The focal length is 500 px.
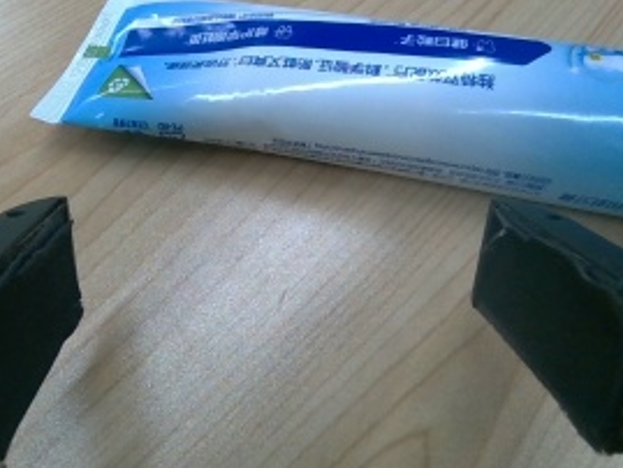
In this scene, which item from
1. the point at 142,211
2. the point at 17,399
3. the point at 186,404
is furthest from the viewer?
the point at 142,211

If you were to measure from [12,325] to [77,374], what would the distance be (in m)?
0.043

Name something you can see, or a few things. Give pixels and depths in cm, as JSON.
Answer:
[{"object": "tube", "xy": [404, 82], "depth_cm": 11.7}]

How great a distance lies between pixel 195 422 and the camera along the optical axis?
0.105m

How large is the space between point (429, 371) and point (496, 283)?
0.102ft

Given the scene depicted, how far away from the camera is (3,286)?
6.5cm

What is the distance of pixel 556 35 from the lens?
174mm

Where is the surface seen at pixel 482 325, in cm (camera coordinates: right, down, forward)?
(3.9, 2.1, 12.4)

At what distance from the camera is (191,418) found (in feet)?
0.344

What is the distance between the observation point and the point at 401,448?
0.356 ft

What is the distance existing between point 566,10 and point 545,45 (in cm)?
7.5

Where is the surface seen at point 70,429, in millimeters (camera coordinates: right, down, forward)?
(-51, 42, 100)

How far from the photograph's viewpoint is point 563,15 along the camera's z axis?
17.9 centimetres

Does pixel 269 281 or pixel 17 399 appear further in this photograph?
pixel 269 281

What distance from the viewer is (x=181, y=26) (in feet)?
0.446

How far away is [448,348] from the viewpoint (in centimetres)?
12.0

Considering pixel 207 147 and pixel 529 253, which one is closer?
pixel 529 253

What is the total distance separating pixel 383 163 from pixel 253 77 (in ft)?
0.124
